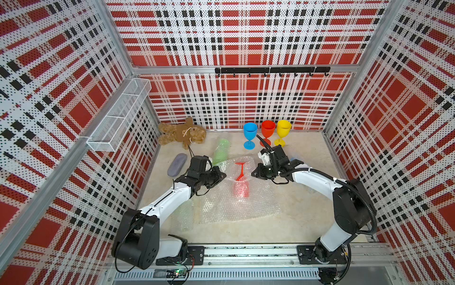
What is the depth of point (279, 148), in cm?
71.8
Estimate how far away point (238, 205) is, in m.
0.874
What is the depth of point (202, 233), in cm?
81.3
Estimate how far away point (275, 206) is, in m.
0.847
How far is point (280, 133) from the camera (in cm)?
106.1
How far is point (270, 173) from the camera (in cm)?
76.7
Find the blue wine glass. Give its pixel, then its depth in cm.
(249, 145), 114.6 cm
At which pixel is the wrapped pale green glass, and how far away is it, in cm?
(185, 214), 78.7 cm
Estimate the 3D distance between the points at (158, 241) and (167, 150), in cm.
75.0
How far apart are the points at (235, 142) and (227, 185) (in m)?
0.335
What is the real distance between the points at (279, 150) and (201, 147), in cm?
58.9
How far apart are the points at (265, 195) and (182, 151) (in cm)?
59.9
